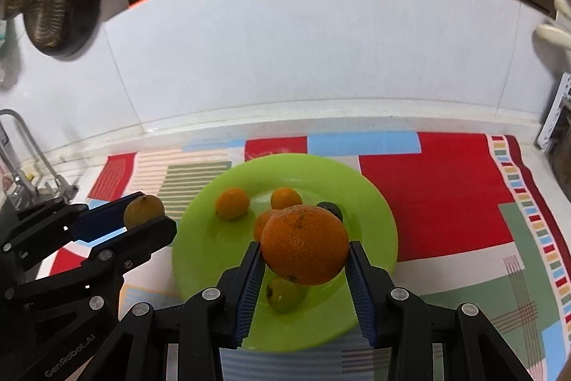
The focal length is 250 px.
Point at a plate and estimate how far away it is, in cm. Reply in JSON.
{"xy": [209, 244], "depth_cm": 22.8}
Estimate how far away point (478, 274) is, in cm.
18.5
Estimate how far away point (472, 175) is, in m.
0.270
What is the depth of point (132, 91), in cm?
28.7
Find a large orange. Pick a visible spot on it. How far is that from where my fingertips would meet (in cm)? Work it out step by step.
Where the fingertips would meet: at (306, 249), depth ≈ 12.9 cm
Large orange: at (304, 241), depth ≈ 9.9 cm
Forward = object depth - fingertip depth = 9.9 - 12.9 = -3.0 cm
Right of the fingertips ≈ -0.1 cm
Down from the fingertips ≈ -1.2 cm
Total distance = √(forward² + right² + down²) = √((-3.0)² + (-0.1)² + (-1.2)²) = 3.2 cm
